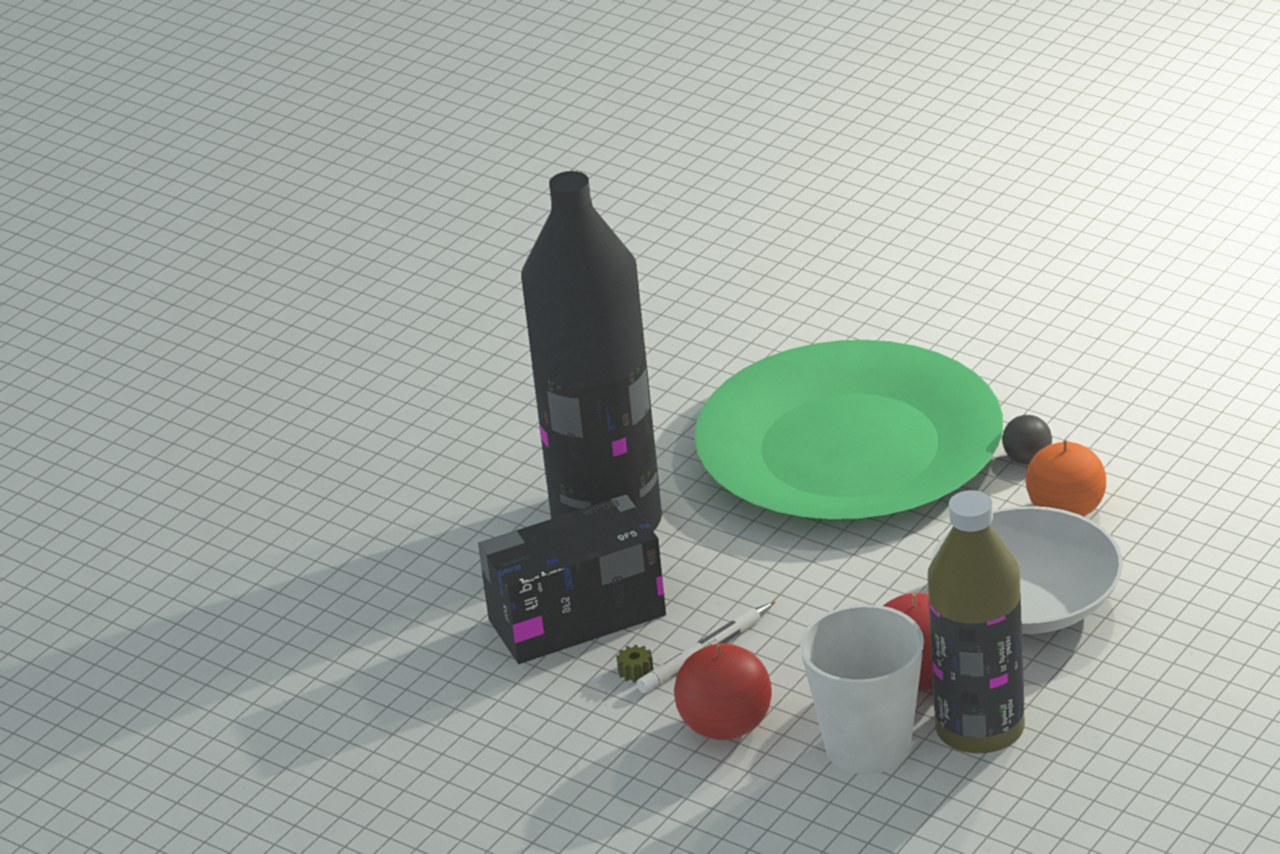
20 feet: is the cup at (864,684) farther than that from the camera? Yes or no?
No.
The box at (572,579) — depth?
Estimated at 9.0 feet.
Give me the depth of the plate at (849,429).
9.8 feet, roughly.
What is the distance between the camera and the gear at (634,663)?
I'd say 9.0 feet.
